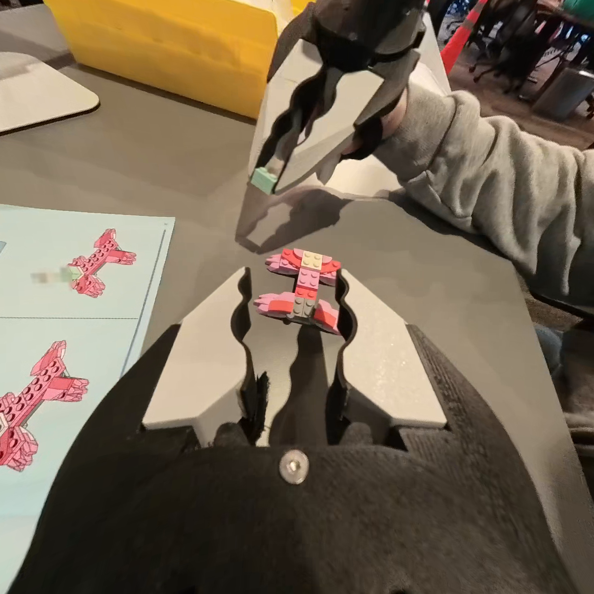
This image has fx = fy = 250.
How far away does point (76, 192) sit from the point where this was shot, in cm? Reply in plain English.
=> Point (76, 192) is at a depth of 21.2 centimeters.
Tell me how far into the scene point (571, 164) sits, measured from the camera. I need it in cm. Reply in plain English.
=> Measured from the camera, point (571, 164) is 23.4 centimeters away.
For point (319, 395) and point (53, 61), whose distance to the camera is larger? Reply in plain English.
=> Checking point (319, 395) against point (53, 61), the farther from the camera turns out to be point (53, 61).
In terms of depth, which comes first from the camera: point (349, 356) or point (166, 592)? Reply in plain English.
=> Comparing point (349, 356) and point (166, 592), the smaller distance from the camera belongs to point (166, 592).
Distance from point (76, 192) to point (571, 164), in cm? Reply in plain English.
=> distance from point (571, 164) to point (76, 192) is roughly 44.7 centimeters
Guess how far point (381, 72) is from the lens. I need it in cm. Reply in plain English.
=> Measured from the camera, point (381, 72) is 16.6 centimeters away.
